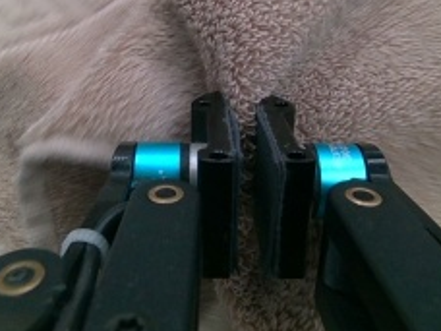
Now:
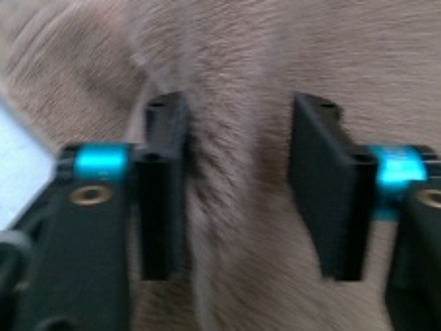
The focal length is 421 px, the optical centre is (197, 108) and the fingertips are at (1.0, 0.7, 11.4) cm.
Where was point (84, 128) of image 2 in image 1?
[5, 203]
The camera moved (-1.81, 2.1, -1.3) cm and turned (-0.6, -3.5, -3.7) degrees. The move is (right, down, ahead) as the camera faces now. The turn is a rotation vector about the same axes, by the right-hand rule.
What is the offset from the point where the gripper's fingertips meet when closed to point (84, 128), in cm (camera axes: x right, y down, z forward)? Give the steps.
In image 1: (5, 203)
Lens distortion: small
Without the rotation = (5, 203) rotated by (0.6, 3.5, 3.7) degrees = (30, 185)
Shift in y = 185 - 128 = 57 px
Pixels from centre = 185 - 108 = 77 px
Depth = (focal length * move down - pixels from centre * move ahead) / shift = (421 * 2.1 - 77 * (-1.3)) / 57 = (884.1 - (-100.1)) / 57 = 984.2 / 57 = 17.3 cm
Right of the camera = (x - centre x) * depth / focal length = (84 - 197) * 17.3 / 421 = -4.6 cm
Down from the camera = (y - centre y) * depth / focal length = (128 - 108) * 17.3 / 421 = 0.8 cm
From the fingertips = (right, down, depth) - fingertips = (-4.6, 0.8, 17.3) - (1.0, 0.7, 11.4) = (-5.6, 0.1, 5.9) cm
Between the fingers? no
